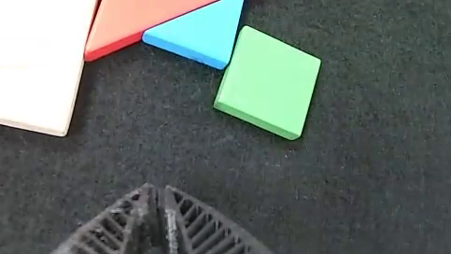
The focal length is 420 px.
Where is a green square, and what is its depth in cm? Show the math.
Pixel: (270, 77)
Edges: (228, 66), (310, 100)
Size in the image = sqrt((310 - 228)**2 + (100 - 66)**2) = 89 px
Real size ~ 3.6 cm
Distance from the camera = focal length * real size / size in the image = 420 * 3.6 / 89 = 17.0 cm
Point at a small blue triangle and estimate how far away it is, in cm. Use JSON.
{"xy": [201, 35], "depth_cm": 16.6}
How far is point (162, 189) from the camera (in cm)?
15.3
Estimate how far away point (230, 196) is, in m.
0.16
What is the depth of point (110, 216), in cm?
11.4
